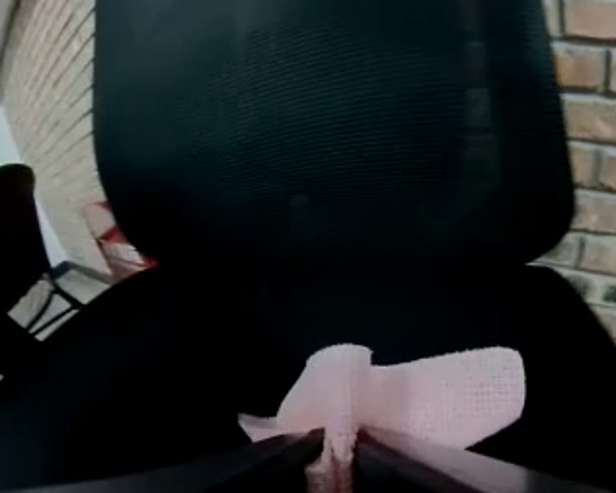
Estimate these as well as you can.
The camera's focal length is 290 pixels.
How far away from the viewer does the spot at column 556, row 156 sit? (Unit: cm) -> 16.6 cm
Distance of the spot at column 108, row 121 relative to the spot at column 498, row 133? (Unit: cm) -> 35.6 cm
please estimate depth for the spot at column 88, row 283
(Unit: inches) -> 71.0 in
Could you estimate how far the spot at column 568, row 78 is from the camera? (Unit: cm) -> 22.3 cm
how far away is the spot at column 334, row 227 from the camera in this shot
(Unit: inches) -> 9.6 in
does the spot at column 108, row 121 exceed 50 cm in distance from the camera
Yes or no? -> No
